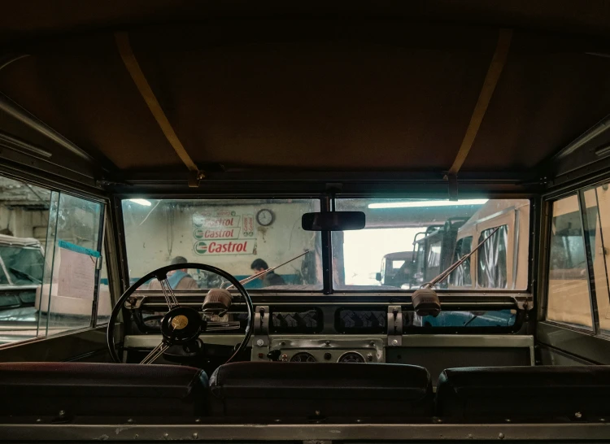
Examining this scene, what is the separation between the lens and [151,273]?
2914mm

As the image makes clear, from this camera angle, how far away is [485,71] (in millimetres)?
2156

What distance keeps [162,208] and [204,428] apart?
88.2 inches

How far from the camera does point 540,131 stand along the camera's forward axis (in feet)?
8.91

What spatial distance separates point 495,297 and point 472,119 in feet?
4.94

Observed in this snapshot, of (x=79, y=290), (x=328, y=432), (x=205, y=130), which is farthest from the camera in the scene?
(x=79, y=290)

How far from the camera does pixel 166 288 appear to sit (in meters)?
3.65

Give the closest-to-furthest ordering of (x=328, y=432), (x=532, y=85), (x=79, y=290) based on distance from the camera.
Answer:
(x=328, y=432), (x=532, y=85), (x=79, y=290)

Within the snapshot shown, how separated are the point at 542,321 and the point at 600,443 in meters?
1.98

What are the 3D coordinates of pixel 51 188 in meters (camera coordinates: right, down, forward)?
(-1.48, -0.20, 2.86)

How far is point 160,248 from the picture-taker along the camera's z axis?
360cm

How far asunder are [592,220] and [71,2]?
297 cm

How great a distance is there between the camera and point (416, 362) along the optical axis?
134 inches

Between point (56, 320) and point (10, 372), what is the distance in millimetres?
1404

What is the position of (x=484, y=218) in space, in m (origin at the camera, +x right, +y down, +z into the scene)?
(1.28, -0.03, 3.50)

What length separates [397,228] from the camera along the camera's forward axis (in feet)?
11.4

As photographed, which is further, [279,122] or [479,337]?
[479,337]

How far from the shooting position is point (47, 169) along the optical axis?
2717 mm

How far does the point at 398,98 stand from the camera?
2.38m

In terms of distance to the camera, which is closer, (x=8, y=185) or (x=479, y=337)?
(x=8, y=185)

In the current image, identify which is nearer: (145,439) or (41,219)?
(145,439)

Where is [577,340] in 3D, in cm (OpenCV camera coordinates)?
(164, 71, 294)

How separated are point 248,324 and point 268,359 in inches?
27.0
